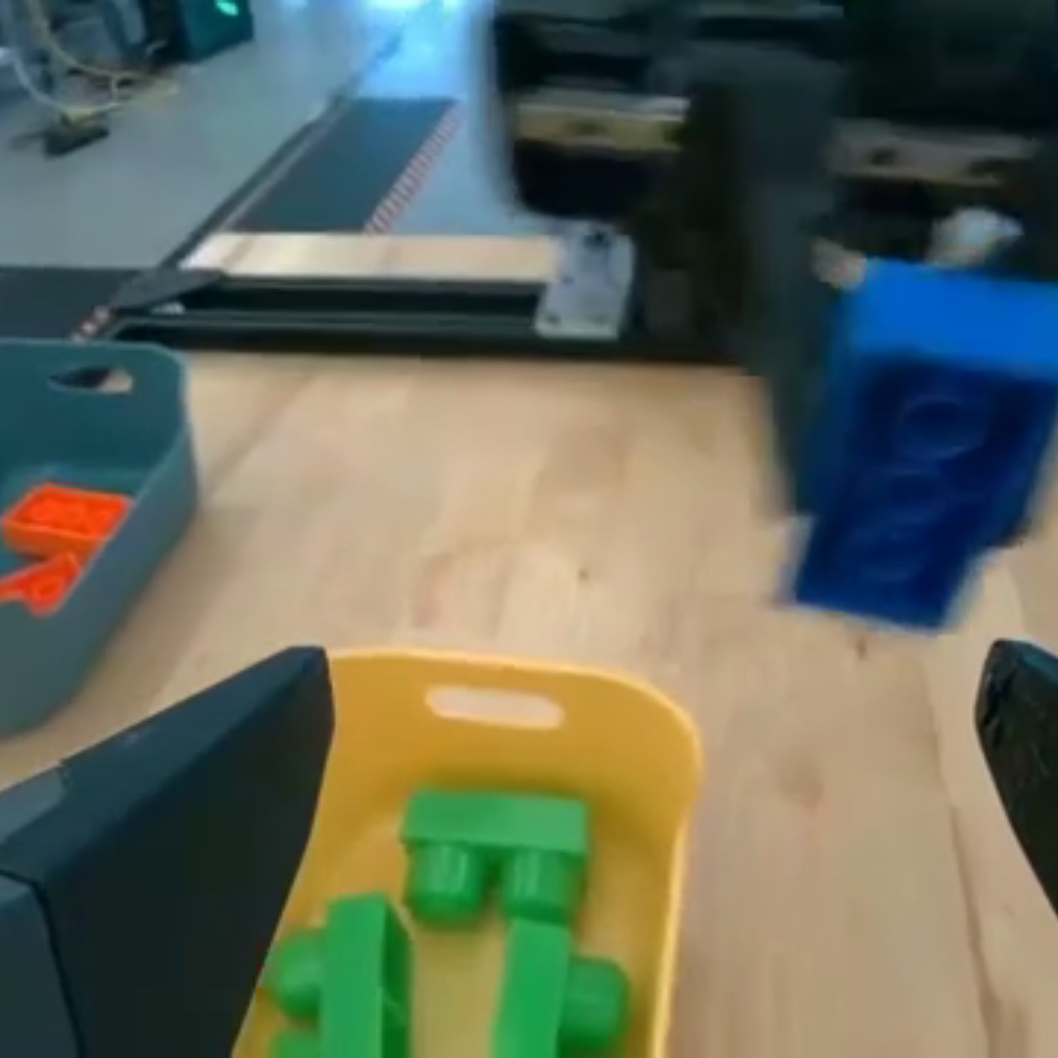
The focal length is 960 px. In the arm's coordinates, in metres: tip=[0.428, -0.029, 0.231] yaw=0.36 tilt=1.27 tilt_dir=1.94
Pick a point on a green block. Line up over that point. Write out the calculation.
Green block: at (565, 994)
Where the gripper would land: below the image
Gap right in the image: about -0.019 m
Gap up in the image: about 0.067 m
Image right, in the arm's axes = (cos(yaw), sin(yaw)) = (cos(0.36), sin(0.36)) = (0.936, 0.352)
Image up, in the arm's axes = (-sin(yaw), cos(yaw)) = (-0.352, 0.936)
Move = gap right * image right + gap up * image up = -0.019 * (0.936, 0.352) + 0.067 * (-0.352, 0.936) = (-0.041, 0.056) m
Target = tip + move = (0.428, -0.029) + (-0.041, 0.056) = (0.387, 0.027) m
Distance to move = sqrt((-0.041)^2 + 0.056^2) = 0.069 m
Lined up already (within 0.02 m)? 0.069 >= 0.02, so no
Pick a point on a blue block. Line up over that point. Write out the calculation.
Blue block: at (968, 351)
Where the gripper would land: below the image
Gap right in the image: about 0.044 m
Gap up in the image: about 0.040 m
Image right, in the arm's axes = (cos(yaw), sin(yaw)) = (cos(0.36), sin(0.36)) = (0.936, 0.352)
Image up, in the arm's axes = (-sin(yaw), cos(yaw)) = (-0.352, 0.936)
Move = gap right * image right + gap up * image up = 0.044 * (0.936, 0.352) + 0.040 * (-0.352, 0.936) = (0.027, 0.053) m
Target = tip + move = (0.428, -0.029) + (0.027, 0.053) = (0.455, 0.024) m
Distance to move = sqrt(0.027^2 + 0.053^2) = 0.059 m
Lined up already (within 0.02 m)? 0.059 >= 0.02, so no
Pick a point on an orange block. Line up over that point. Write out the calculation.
Orange block: at (63, 518)
Where the gripper would land: below the image
Gap right in the image: about -0.268 m
Gap up in the image: about 0.306 m
Image right, in the arm's axes = (cos(yaw), sin(yaw)) = (cos(0.36), sin(0.36)) = (0.936, 0.352)
Image up, in the arm's axes = (-sin(yaw), cos(yaw)) = (-0.352, 0.936)
Move = gap right * image right + gap up * image up = -0.268 * (0.936, 0.352) + 0.306 * (-0.352, 0.936) = (-0.359, 0.192) m
Target = tip + move = (0.428, -0.029) + (-0.359, 0.192) = (0.069, 0.163) m
Distance to move = sqrt((-0.359)^2 + 0.192^2) = 0.407 m
Lined up already (within 0.02 m)? 0.407 >= 0.02, so no
